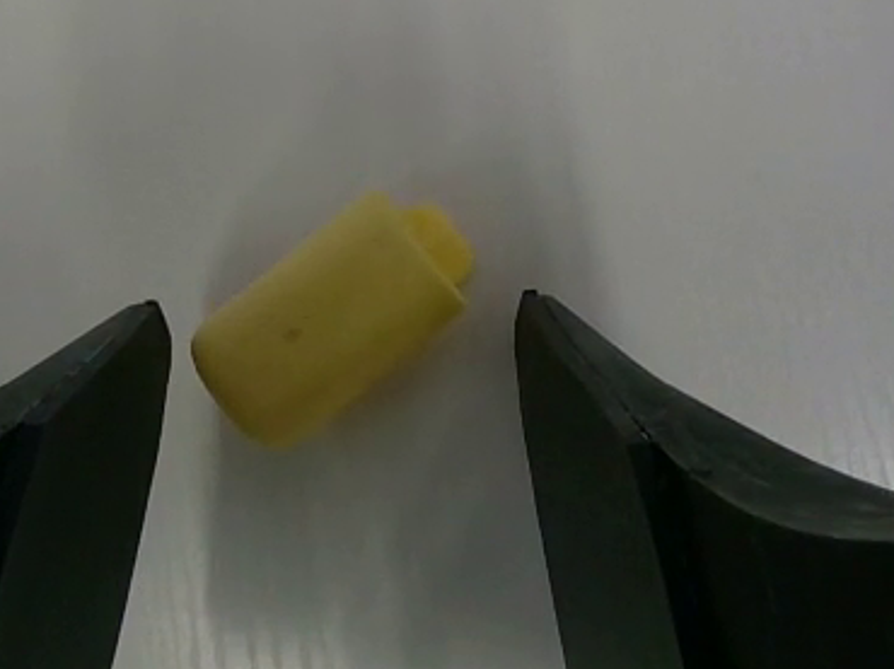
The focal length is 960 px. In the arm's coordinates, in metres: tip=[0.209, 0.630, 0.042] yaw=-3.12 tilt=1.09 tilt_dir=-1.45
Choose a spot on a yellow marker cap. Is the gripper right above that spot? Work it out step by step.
Yellow marker cap: at (356, 300)
Going straight down, the gripper lands at: (341, 321)
Gap right in the image ≈ 0.005 m
Gap up in the image ≈ 0.002 m
Image right, in the arm's axes = (cos(yaw), sin(yaw)) = (cos(-3.12), sin(-3.12)) = (-1.000, -0.022)
Image up, in the arm's axes = (-sin(yaw), cos(yaw)) = (0.022, -1.000)
Move = gap right * image right + gap up * image up = 0.005 * (-1.000, -0.022) + 0.002 * (0.022, -1.000) = (-0.005, -0.002) m
Goal = tip + move = (0.209, 0.630) + (-0.005, -0.002) = (0.204, 0.628) m
Length of the move = sqrt((-0.005)^2 + (-0.002)^2) = 0.005 m
Lined up (within 0.02 m)? 0.005 < 0.02, so yes
